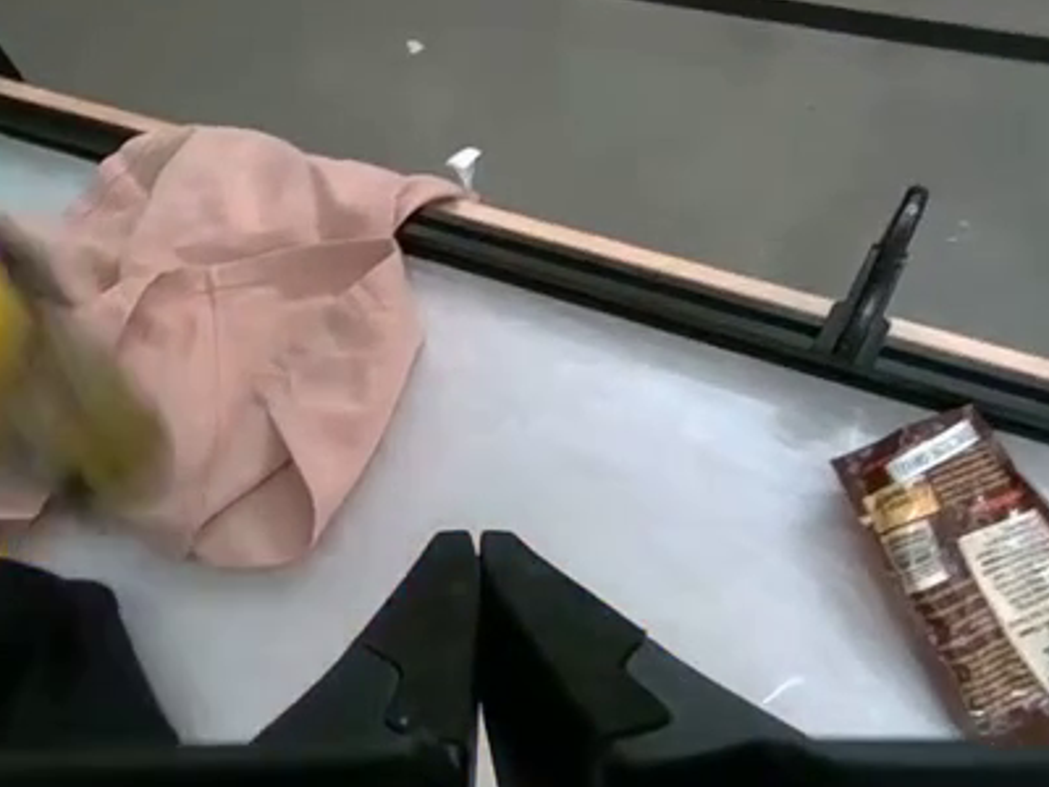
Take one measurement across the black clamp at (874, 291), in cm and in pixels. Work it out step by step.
True size ≈ 8.3 cm
Opposite edges: (840, 360), (925, 191)
Size in the image = sqrt((925 - 840)^2 + (360 - 191)^2) = 189 px
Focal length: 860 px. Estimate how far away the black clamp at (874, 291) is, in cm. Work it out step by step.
Distance from the camera = focal length * true size / size in the image = 860 * 8.3 / 189 = 37.8 cm
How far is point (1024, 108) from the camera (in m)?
1.480
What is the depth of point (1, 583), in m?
0.344
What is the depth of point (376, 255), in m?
0.427
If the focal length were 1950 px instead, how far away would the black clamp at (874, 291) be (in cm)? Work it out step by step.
Distance from the camera = focal length * true size / size in the image = 1950 * 8.3 / 189 = 85.6 cm
